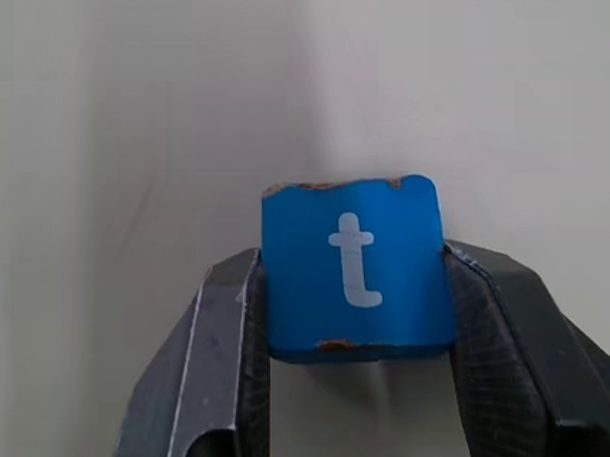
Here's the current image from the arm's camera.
**What's the distance from my viewpoint to the spot at pixel column 194, row 27 (centimetres)?**
12.7

**How much distance separates the camera from the spot at pixel column 103, row 392 (centimetres)?**
10.0

**What's the camera depth reading for the spot at pixel column 430, row 174 (centimetres)?**
10.7

**What's the depth of the spot at pixel column 398, row 106 in this frame (centimetres)?**
11.5

